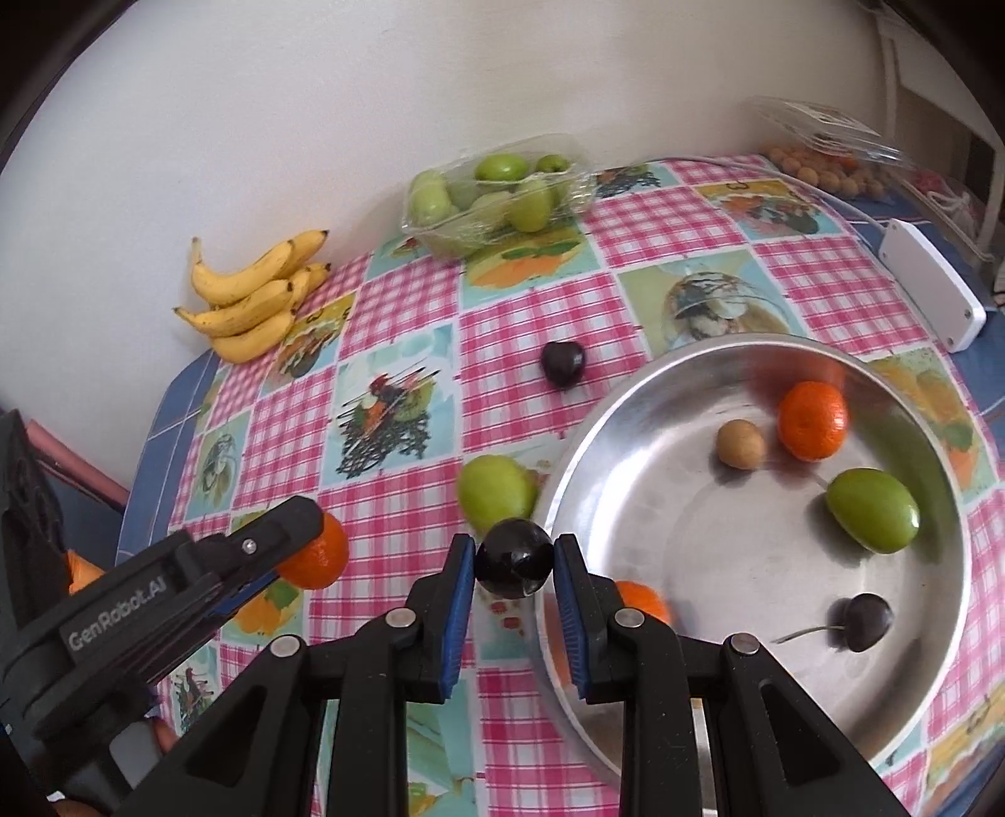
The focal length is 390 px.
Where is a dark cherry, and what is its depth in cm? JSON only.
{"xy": [514, 560], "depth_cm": 11.3}
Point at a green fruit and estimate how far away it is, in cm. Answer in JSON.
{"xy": [497, 489], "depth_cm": 17.9}
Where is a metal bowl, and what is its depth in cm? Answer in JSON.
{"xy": [741, 551], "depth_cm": 15.7}
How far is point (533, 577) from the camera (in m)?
0.115
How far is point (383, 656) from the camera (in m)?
0.065
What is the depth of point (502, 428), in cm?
23.5
